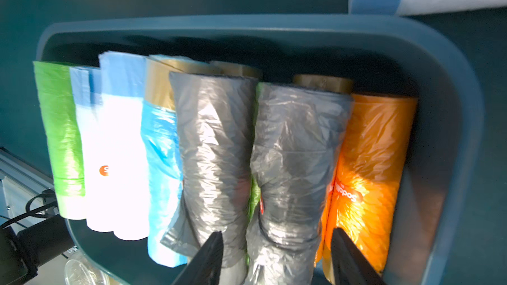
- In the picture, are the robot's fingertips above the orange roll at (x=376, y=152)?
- No.
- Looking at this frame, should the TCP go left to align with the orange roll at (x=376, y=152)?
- No
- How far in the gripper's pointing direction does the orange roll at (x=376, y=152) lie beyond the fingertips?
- 4.5 cm more.
